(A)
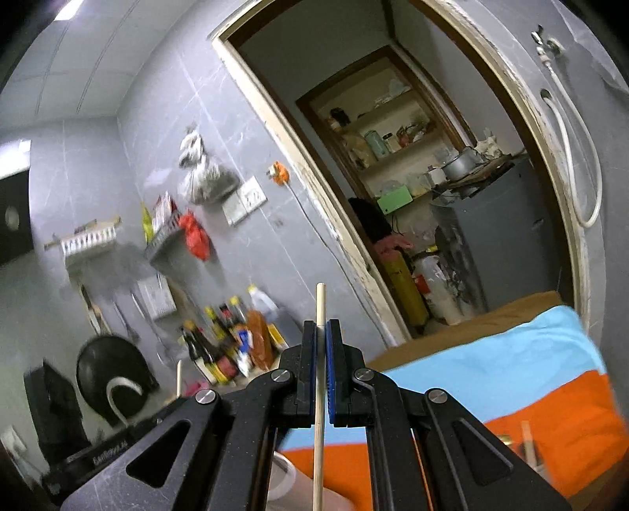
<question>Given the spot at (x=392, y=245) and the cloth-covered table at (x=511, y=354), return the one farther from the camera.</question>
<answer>The spot at (x=392, y=245).</answer>
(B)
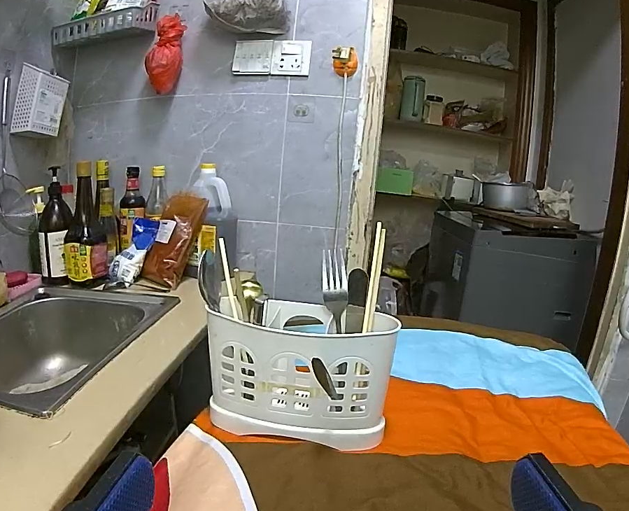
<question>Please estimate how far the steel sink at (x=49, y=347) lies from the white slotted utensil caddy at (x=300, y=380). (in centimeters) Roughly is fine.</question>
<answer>66 cm.</answer>
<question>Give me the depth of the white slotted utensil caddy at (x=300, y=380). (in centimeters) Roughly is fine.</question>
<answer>38 cm.</answer>
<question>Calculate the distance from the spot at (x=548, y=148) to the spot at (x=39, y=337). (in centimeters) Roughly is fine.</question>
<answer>214 cm.</answer>
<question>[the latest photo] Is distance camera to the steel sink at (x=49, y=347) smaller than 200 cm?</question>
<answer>Yes.</answer>
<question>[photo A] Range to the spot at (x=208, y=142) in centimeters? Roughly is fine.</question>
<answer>72 cm.</answer>
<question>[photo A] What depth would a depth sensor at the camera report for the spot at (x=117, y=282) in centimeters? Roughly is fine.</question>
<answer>73 cm.</answer>
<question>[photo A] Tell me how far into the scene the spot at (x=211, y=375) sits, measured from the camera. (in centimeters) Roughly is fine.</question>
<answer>79 cm.</answer>
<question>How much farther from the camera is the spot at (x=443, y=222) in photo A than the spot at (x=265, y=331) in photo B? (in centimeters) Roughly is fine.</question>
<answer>77 cm.</answer>
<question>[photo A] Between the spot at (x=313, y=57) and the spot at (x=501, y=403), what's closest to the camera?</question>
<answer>The spot at (x=501, y=403).</answer>
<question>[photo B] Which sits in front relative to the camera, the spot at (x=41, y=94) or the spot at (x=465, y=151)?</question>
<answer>The spot at (x=41, y=94).</answer>
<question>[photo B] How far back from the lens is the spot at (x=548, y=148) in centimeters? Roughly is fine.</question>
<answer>185 cm.</answer>
